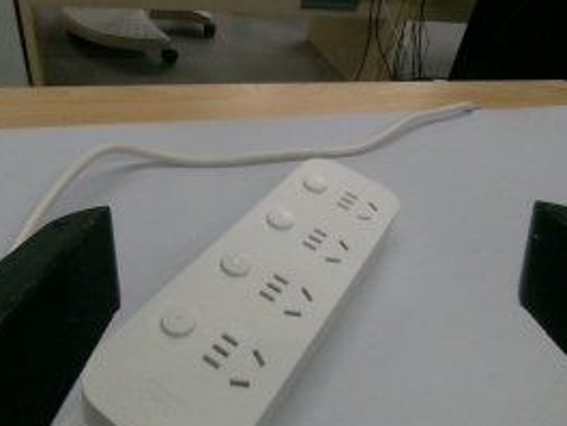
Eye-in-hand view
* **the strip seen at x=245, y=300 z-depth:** 213 mm
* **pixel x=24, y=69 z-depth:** 1259 mm
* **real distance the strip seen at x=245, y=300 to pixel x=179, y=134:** 182 mm
